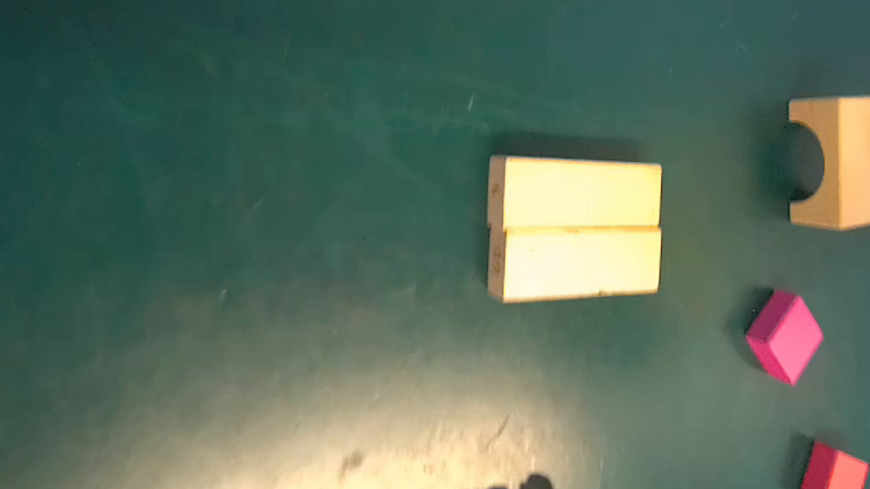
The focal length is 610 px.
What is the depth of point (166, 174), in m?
0.186
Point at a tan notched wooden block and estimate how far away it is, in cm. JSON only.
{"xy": [842, 118], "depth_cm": 29.3}
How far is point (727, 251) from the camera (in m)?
0.299
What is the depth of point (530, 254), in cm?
23.3
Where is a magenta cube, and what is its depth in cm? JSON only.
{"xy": [787, 332], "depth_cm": 30.2}
